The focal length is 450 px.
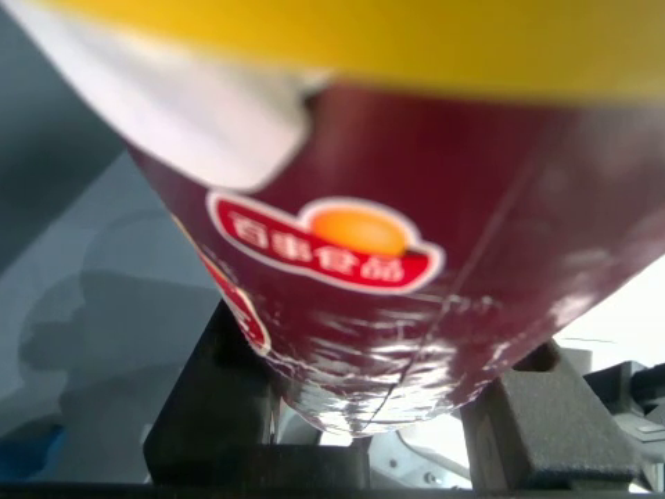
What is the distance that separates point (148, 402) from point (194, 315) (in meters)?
0.050

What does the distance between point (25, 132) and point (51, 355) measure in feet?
0.480

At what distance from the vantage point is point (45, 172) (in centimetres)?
26.7

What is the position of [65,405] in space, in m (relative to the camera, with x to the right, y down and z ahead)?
(-0.124, 0.072, 0.207)

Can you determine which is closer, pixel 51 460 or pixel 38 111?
pixel 51 460

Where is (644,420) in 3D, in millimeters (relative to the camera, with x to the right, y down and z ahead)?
(171, 94, 248)

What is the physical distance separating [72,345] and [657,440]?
0.326 metres

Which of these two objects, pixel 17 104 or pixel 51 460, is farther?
pixel 17 104

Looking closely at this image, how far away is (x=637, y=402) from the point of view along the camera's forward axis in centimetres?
25.0

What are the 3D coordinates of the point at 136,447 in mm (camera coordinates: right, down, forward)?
(-90, 91, 206)

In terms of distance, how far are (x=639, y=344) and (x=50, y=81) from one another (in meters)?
0.604

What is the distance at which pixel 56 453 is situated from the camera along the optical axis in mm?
197

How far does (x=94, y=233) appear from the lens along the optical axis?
0.840ft

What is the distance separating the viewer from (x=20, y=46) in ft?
1.008

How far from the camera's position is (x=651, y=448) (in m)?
0.274

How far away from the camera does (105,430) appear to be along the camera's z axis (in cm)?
20.5

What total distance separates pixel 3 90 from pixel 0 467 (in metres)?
0.227

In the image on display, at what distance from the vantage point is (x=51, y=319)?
226mm

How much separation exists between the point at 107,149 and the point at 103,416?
16.6 centimetres

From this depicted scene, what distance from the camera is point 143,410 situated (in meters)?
0.214
